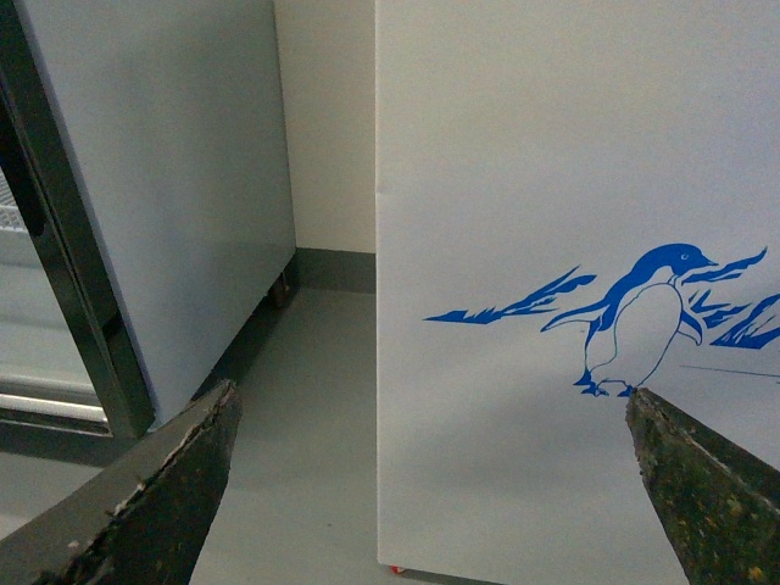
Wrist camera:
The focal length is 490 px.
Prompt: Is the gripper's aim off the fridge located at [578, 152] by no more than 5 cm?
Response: no

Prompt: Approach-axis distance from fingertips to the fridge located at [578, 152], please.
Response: ~21.8 cm

